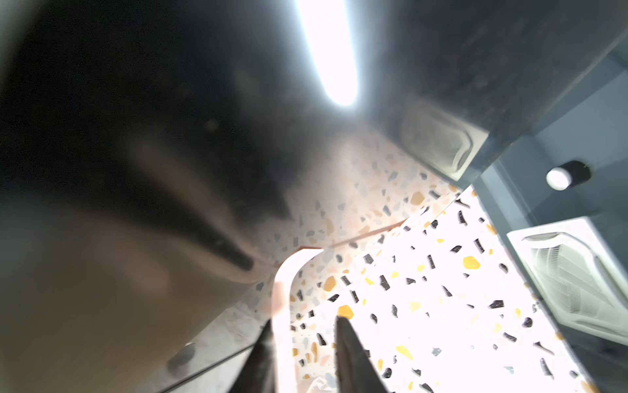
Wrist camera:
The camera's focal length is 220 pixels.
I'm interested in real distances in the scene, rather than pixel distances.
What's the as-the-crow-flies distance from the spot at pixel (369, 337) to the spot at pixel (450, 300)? 30.6 cm
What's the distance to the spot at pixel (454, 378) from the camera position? 71.8 cm
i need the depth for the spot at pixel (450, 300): 76.1 cm
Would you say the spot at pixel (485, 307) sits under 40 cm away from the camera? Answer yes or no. No
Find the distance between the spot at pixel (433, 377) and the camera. 72.3 cm
